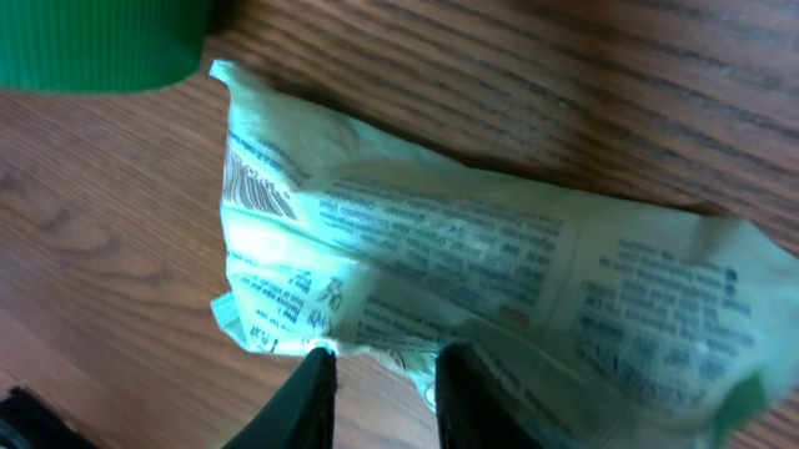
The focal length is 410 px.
(1) If this photo were rotated 180 degrees, which would then sit nearer the bottom edge, the teal packet seen at 617,299 or the green-lidded grocery jar seen at 81,45?
Options: the green-lidded grocery jar | the teal packet
Solution: the green-lidded grocery jar
(2) Two claims: the teal packet seen at 617,299 is to the left of the green-lidded grocery jar seen at 81,45, or the teal packet seen at 617,299 is to the right of the green-lidded grocery jar seen at 81,45, from the camera's view. Which direction appears in the true claim: left or right?
Options: right | left
Solution: right
(3) If you rotated the image a full 360 degrees, which side of the teal packet seen at 617,299 would the green-lidded grocery jar seen at 81,45 be on, right or left?
Options: right | left
Solution: left
(4) Ranking the objects by how close they appear to the image's bottom edge, closest first, does the green-lidded grocery jar seen at 81,45 rank above the teal packet seen at 617,299?
Options: no | yes
Solution: no
